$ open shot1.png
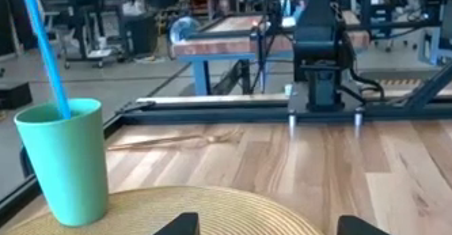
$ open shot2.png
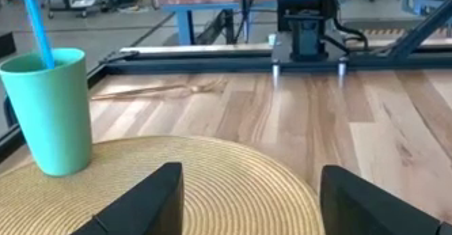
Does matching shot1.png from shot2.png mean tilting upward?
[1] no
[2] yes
[2] yes
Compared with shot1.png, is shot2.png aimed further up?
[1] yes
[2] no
[2] no
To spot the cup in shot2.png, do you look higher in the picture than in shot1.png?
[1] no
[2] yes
[2] yes
